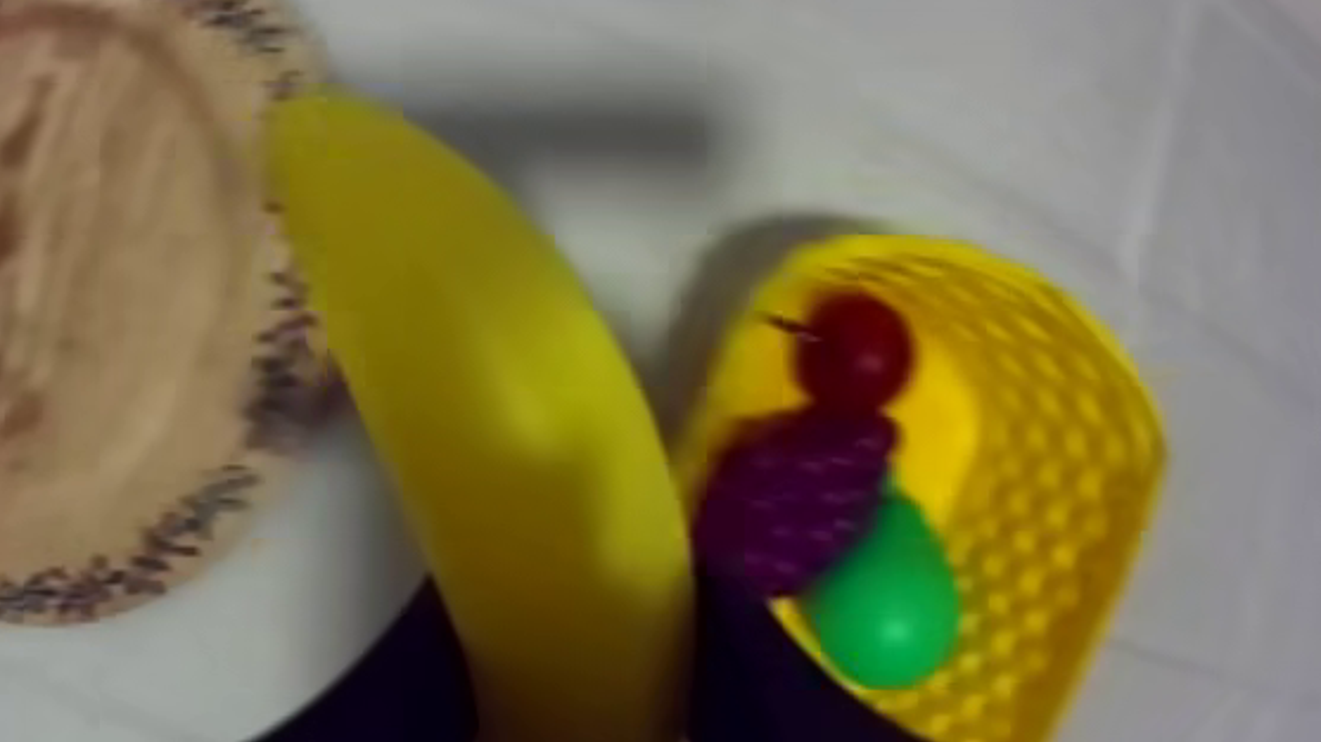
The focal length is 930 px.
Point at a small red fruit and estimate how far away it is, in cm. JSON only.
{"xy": [854, 344], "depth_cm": 33.6}
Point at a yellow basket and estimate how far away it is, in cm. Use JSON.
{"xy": [1028, 465], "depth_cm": 35.9}
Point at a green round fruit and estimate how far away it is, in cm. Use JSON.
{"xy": [878, 608], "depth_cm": 33.4}
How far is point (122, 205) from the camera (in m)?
0.323
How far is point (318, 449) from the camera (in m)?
0.346
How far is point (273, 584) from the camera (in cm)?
34.6
